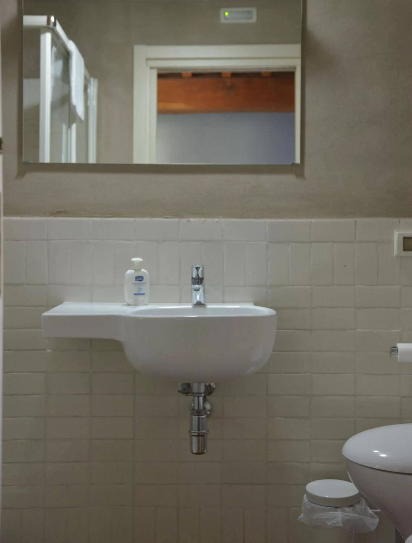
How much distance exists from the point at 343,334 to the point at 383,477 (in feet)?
1.71

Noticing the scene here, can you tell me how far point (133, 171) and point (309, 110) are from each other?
1.97ft

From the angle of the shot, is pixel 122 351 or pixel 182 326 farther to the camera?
pixel 122 351

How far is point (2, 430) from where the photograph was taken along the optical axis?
5.49 ft

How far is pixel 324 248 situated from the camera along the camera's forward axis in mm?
1713

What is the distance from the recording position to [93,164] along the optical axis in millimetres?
1718

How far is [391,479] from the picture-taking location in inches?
49.9

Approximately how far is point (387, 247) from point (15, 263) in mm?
1187

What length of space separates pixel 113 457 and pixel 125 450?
45mm

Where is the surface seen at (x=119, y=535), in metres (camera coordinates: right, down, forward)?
(-0.28, 0.84, 1.70)

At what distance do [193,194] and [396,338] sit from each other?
31.4 inches

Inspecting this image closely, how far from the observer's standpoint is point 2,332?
0.97 metres

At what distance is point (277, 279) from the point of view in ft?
5.62

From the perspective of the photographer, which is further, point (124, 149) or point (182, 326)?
point (124, 149)

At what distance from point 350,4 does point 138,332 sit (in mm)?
1251

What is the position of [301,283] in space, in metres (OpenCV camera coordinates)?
(0.31, 0.04, 1.71)

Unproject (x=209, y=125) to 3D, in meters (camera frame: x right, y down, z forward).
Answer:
(0.01, -0.47, 1.71)

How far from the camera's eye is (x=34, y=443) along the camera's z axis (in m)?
1.70

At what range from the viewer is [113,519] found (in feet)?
5.58

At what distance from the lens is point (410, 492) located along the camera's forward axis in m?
1.26
